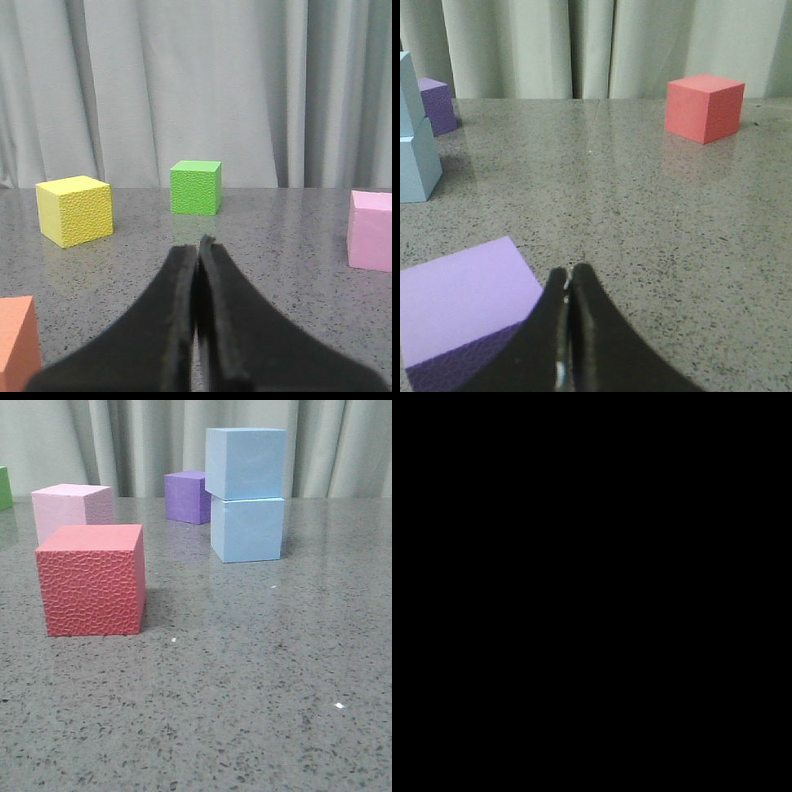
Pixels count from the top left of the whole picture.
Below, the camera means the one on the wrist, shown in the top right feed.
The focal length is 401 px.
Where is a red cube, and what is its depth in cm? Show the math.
Position in the image: (705, 107)
Edges: (667, 103), (741, 113)
Size in pixels = √((741 - 667)² + (113 - 103)²) = 75 px
Physical size ≈ 8.5 cm
Distance from the camera = focal length × physical size / size in pixels = 401 × 8.5 / 75 = 45.4 cm
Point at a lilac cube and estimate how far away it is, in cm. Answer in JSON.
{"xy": [467, 306], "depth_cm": 17.5}
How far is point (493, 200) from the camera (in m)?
0.370
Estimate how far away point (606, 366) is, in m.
0.069
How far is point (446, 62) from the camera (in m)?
0.686
